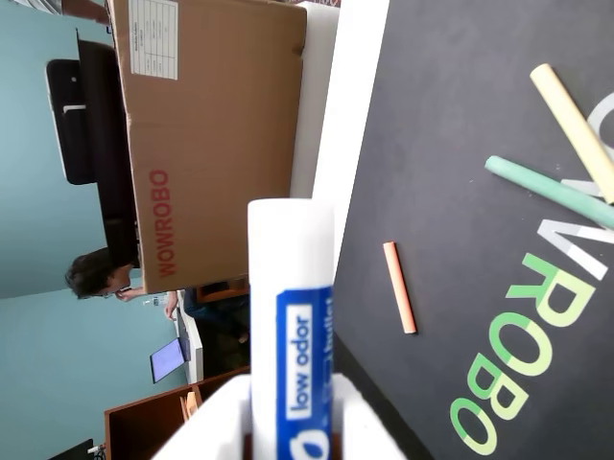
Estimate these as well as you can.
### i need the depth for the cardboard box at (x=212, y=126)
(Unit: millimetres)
Looks like 441 mm.

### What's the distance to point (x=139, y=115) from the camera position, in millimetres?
Close to 400 mm.

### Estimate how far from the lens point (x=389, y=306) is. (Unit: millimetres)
Somewhere near 323 mm.

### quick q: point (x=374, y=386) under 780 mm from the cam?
Yes

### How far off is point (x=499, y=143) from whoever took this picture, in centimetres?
Estimated at 21.3 cm.

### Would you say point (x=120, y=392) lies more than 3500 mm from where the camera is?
No

